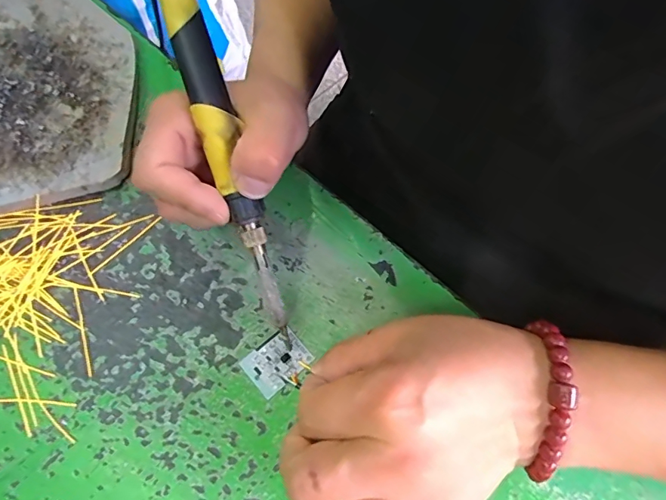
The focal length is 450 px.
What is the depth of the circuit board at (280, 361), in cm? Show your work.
Endpoints: (252, 383), (302, 342)
True size ≈ 3.4 cm
Size in pixels = √((302 - 252)² + (383 - 342)²) = 65 px
Distance from the camera = focal length × true size / size in pixels = 450 × 3.4 / 65 = 23.5 cm
